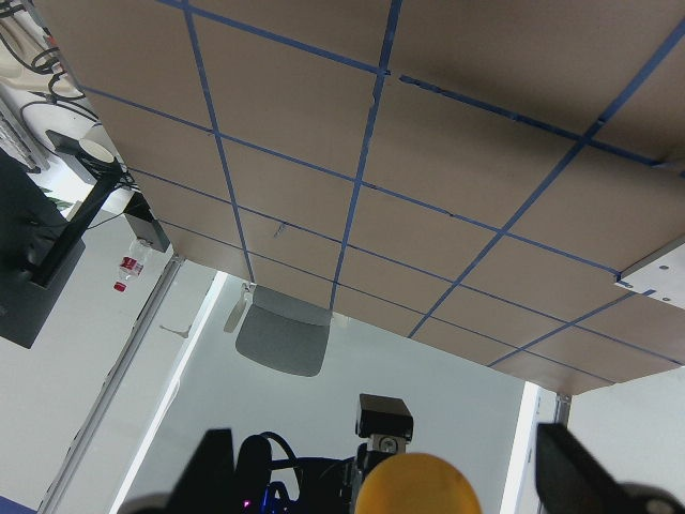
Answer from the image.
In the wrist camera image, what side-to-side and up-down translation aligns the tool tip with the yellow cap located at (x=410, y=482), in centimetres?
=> Right by 1.2 cm, then down by 2.6 cm
